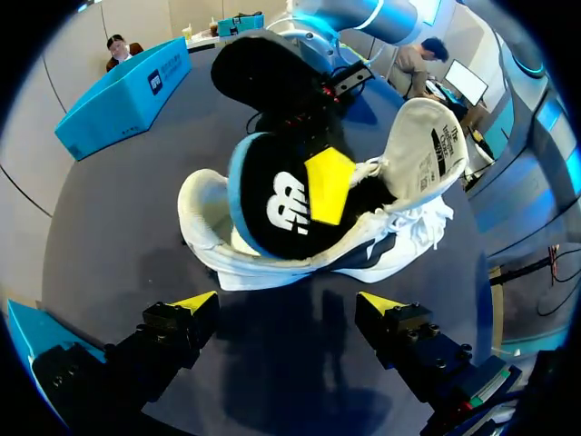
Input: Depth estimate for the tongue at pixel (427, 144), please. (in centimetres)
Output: Close to 9.1 centimetres.
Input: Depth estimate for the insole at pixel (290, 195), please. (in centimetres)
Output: Close to 9.9 centimetres.
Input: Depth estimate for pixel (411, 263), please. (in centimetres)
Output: Close to 20.6 centimetres.
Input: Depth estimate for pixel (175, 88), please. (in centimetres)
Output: Close to 36.0 centimetres.
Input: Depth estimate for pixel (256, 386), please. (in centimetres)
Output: Close to 14.2 centimetres.
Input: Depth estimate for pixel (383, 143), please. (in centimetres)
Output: Close to 29.2 centimetres.
